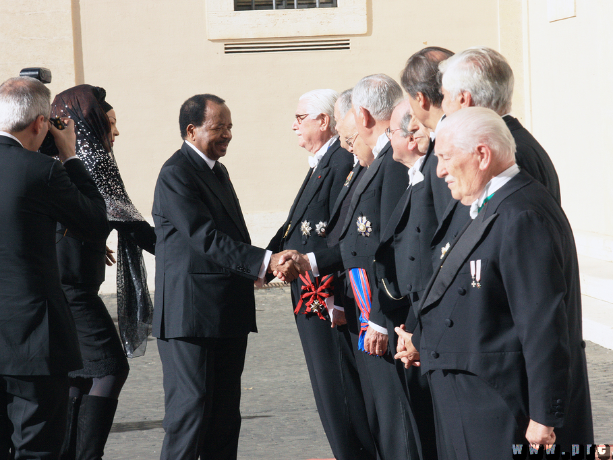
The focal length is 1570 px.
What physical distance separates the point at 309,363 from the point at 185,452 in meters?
1.01

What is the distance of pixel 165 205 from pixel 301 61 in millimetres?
14423

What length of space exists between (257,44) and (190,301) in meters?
14.6

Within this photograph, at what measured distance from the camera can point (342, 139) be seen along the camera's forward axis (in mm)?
7864

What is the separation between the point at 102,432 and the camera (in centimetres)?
762

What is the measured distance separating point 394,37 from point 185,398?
15.1m

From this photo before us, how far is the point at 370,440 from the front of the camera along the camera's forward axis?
7673mm

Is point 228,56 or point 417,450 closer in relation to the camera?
point 417,450

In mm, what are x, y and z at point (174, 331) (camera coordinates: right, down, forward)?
(-620, 479, 7385)

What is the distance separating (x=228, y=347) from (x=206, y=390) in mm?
342

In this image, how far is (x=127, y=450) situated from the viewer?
29.3ft

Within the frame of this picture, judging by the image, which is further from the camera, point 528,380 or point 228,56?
point 228,56

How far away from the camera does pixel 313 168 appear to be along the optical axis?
8.48 metres

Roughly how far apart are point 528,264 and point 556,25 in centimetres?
1637

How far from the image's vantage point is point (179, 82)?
70.4 ft

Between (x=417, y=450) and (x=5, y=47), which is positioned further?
(x=5, y=47)

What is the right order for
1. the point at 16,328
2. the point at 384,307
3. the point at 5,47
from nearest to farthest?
1. the point at 16,328
2. the point at 384,307
3. the point at 5,47

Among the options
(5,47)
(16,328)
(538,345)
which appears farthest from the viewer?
(5,47)

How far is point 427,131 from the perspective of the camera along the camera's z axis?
656 cm

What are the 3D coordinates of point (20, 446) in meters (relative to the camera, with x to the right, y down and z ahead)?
(-1.05, 0.79, 5.73)

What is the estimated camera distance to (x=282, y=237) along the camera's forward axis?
8.55 m

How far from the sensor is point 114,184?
317 inches

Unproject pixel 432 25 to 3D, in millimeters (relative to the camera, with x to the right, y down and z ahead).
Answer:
(1761, -2849, 21880)
